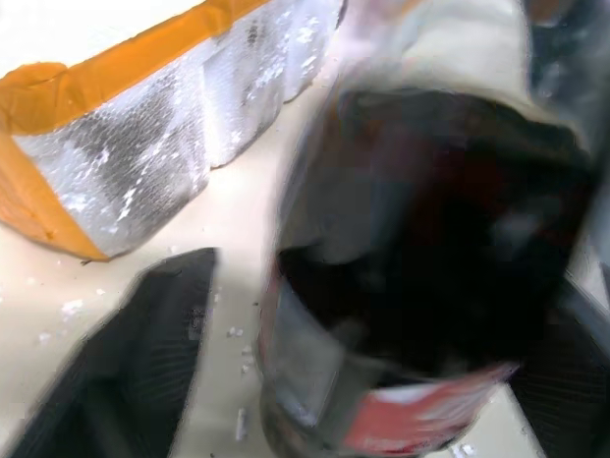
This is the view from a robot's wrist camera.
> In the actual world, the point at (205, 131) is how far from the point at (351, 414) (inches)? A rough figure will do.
6 inches or so.
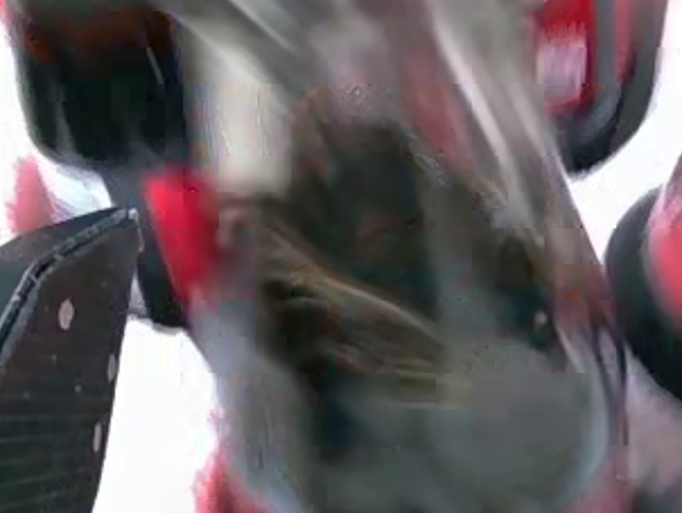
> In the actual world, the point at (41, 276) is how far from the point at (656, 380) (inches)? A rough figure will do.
5 inches or so.
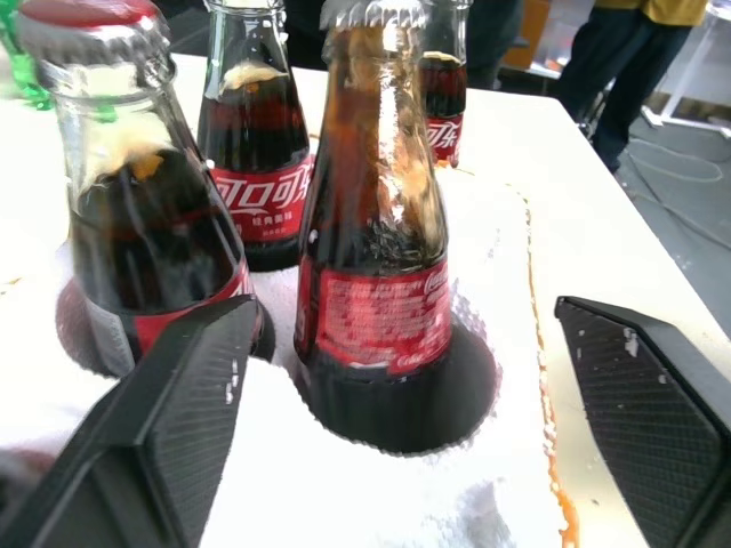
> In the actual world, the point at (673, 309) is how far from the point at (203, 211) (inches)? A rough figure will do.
13 inches or so.
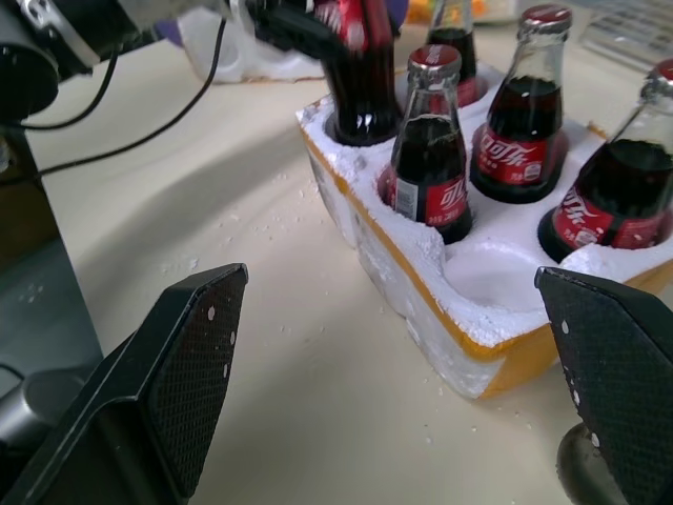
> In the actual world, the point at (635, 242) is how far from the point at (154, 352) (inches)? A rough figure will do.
10 inches or so.
